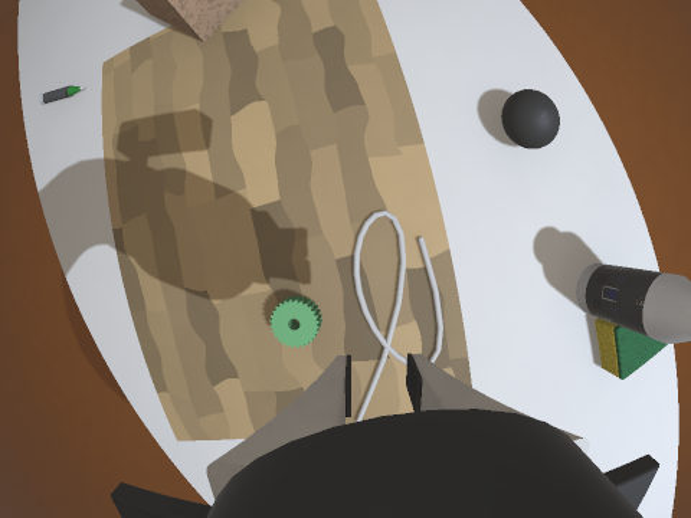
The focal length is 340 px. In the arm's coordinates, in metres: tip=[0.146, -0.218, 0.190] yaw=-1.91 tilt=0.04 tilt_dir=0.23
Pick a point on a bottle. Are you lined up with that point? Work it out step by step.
Bottle: pixel (655, 304)
Where the gripper would land: (371, 310)
Offset right in the picture ≈ 0.187 m
Offset up in the picture ≈ 0.015 m
Picture right, in the arm's axes = (cos(yaw), sin(yaw)) = (cos(-1.91), sin(-1.91)) = (-0.333, -0.943)
Picture up, in the arm's axes = (-sin(yaw), cos(yaw)) = (0.943, -0.333)
Move = offset right · picture right + offset up · picture up = 0.187 · (-0.333, -0.943) + 0.015 · (0.943, -0.333) = (-0.048, -0.181) m
New position = tip + move = (0.146, -0.218) + (-0.048, -0.181) = (0.098, -0.399) m
Length of the move = √((-0.048)² + (-0.181)²) = 0.187 m
Lined up (within 0.02 m)? 0.187 ≥ 0.02, so no
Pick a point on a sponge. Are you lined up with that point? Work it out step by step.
Sponge: pixel (624, 348)
Where the gripper would land: (371, 310)
Offset right in the picture ≈ 0.225 m
Offset up in the picture ≈ -0.039 m
Picture right, in the arm's axes = (cos(yaw), sin(yaw)) = (cos(-1.91), sin(-1.91)) = (-0.333, -0.943)
Picture up, in the arm's axes = (-sin(yaw), cos(yaw)) = (0.943, -0.333)
Move = offset right · picture right + offset up · picture up = 0.225 · (-0.333, -0.943) + (-0.039) · (0.943, -0.333) = (-0.112, -0.199) m
New position = tip + move = (0.146, -0.218) + (-0.112, -0.199) = (0.034, -0.417) m
Length of the move = √((-0.112)² + (-0.199)²) = 0.228 m
Lined up (within 0.02 m)? 0.228 ≥ 0.02, so no
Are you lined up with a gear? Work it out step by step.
Gear: pixel (291, 327)
Where the gripper would land: (371, 310)
Offset right in the picture ≈ -0.061 m
Offset up in the picture ≈ -0.009 m
Picture right, in the arm's axes = (cos(yaw), sin(yaw)) = (cos(-1.91), sin(-1.91)) = (-0.333, -0.943)
Picture up, in the arm's axes = (-sin(yaw), cos(yaw)) = (0.943, -0.333)
Move = offset right · picture right + offset up · picture up = -0.061 · (-0.333, -0.943) + (-0.009) · (0.943, -0.333) = (0.012, 0.061) m
New position = tip + move = (0.146, -0.218) + (0.012, 0.061) = (0.158, -0.157) m
Length of the move = √(0.012² + 0.061²) = 0.062 m
Lined up (within 0.02 m)? 0.062 ≥ 0.02, so no
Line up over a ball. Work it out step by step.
Ball: pixel (530, 118)
Where the gripper would land: (371, 310)
Offset right in the picture ≈ 0.116 m
Offset up in the picture ≈ 0.143 m
Picture right, in the arm's axes = (cos(yaw), sin(yaw)) = (cos(-1.91), sin(-1.91)) = (-0.333, -0.943)
Picture up, in the arm's axes = (-sin(yaw), cos(yaw)) = (0.943, -0.333)
Move = offset right · picture right + offset up · picture up = 0.116 · (-0.333, -0.943) + 0.143 · (0.943, -0.333) = (0.096, -0.157) m
New position = tip + move = (0.146, -0.218) + (0.096, -0.157) = (0.242, -0.375) m
Length of the move = √(0.096² + (-0.157)²) = 0.184 m
Lined up before moving (within 0.02 m)? 0.184 ≥ 0.02, so no
